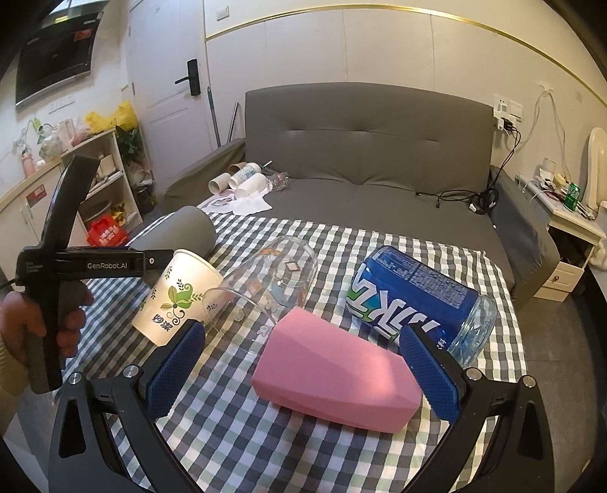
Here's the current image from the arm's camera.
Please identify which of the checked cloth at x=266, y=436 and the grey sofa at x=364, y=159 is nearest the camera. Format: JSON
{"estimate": "checked cloth"}

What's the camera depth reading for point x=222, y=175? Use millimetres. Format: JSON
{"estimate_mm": 983}

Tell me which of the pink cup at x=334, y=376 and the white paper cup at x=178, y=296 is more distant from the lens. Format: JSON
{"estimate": "white paper cup"}

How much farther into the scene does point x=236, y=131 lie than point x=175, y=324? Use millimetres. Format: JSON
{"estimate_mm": 1020}

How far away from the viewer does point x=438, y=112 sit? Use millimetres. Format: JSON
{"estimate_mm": 701}

